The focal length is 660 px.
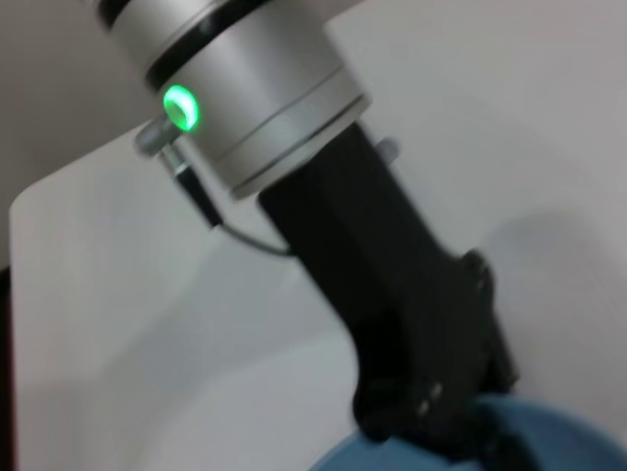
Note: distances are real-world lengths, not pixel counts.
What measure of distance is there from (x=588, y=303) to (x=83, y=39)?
113.3 cm

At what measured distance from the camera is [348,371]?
1.369 feet

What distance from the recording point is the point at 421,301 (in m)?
0.256

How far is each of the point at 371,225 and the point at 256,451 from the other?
0.206 m

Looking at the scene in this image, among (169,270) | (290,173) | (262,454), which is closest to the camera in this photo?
(290,173)

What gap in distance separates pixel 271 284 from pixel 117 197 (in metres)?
0.243

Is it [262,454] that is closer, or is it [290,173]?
[290,173]

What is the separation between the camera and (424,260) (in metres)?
0.258

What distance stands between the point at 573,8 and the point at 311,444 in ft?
1.467

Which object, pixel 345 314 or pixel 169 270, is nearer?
pixel 345 314

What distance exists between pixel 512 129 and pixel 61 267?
415 mm

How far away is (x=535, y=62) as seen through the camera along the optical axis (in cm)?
56.2

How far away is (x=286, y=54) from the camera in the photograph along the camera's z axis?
0.238 metres

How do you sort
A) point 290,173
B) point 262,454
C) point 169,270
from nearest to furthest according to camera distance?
point 290,173 < point 262,454 < point 169,270

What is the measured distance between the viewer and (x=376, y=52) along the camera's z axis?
0.664 m

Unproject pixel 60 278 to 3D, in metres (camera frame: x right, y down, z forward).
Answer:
(-0.230, 0.039, 0.606)

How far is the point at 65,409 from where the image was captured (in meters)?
0.484

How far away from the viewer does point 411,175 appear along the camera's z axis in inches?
20.69

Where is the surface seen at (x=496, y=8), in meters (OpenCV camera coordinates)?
(0.174, -0.216, 0.638)

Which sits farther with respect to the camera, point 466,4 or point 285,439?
point 466,4

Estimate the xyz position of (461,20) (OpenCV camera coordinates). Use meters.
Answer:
(0.143, -0.208, 0.646)

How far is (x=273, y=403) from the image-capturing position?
1.369 ft

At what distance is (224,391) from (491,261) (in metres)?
0.197
